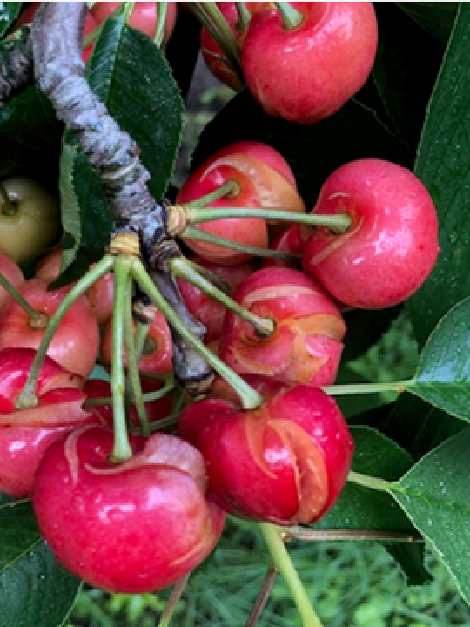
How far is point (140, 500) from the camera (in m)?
0.16
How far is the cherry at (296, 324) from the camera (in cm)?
18.7
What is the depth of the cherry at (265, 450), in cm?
16.1
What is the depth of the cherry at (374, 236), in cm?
18.6
